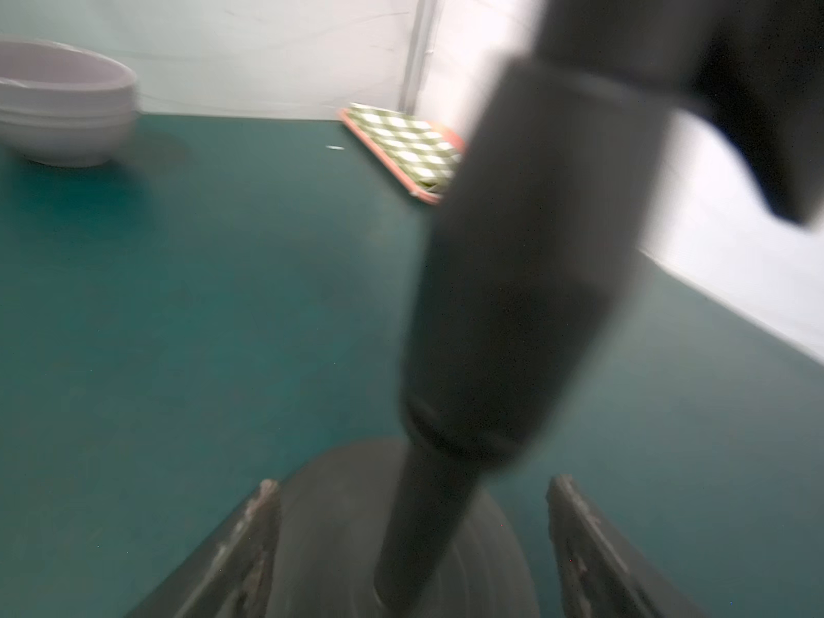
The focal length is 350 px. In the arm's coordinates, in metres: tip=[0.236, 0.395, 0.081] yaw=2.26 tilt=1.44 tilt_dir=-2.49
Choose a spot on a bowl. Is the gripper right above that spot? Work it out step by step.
Bowl: at (47, 95)
Going straight down, the gripper lands at: (366, 584)
Error right in the picture: about -0.266 m
Error up in the picture: about 0.229 m
Picture right, in the arm's axes = (cos(yaw), sin(yaw)) = (cos(2.26), sin(2.26)) = (-0.636, 0.772)
Picture up, in the arm's axes = (-sin(yaw), cos(yaw)) = (-0.772, -0.636)
Move = error right * picture right + error up * picture up = -0.266 * (-0.636, 0.772) + 0.229 * (-0.772, -0.636) = (-0.008, -0.351) m
Target = tip + move = (0.236, 0.395) + (-0.008, -0.351) = (0.228, 0.044) m
Length of the move = sqrt((-0.008)^2 + (-0.351)^2) = 0.351 m
Lined up (within 0.02 m)? 0.351 >= 0.02, so no
